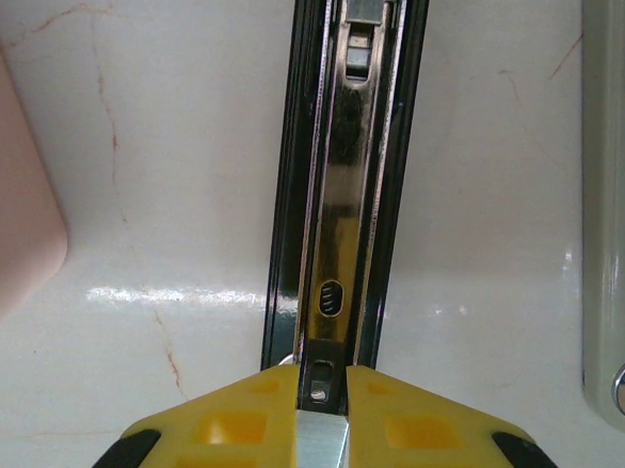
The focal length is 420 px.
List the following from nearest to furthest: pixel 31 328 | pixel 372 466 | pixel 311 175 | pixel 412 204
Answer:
pixel 372 466, pixel 311 175, pixel 412 204, pixel 31 328

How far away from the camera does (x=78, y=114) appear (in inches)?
4.71

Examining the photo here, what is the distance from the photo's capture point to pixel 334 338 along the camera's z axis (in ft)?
0.348

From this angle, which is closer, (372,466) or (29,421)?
(372,466)

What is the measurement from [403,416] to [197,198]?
0.084 metres

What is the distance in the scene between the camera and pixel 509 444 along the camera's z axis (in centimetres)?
6.0

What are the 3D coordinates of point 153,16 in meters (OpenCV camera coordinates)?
(-0.042, -0.057, 0.111)

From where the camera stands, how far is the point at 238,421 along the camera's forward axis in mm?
71

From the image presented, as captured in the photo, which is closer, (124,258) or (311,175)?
(311,175)

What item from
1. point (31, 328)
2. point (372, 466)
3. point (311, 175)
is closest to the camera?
point (372, 466)

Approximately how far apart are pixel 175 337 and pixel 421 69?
111 mm

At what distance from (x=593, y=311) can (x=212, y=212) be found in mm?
117

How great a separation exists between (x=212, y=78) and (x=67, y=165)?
51 mm

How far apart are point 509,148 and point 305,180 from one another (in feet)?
0.194

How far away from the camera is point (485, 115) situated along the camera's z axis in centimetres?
11.2

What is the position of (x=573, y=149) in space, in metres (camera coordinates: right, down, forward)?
(0.071, -0.023, 0.113)

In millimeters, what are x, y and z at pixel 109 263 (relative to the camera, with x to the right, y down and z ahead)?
(-64, 9, 133)

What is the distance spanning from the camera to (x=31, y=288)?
11.4cm

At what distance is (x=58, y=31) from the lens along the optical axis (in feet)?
0.372

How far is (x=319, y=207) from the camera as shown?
0.320ft

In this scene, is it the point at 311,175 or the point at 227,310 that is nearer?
the point at 311,175

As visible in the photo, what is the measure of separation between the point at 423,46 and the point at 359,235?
0.053 m

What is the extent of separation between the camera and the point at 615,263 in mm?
114
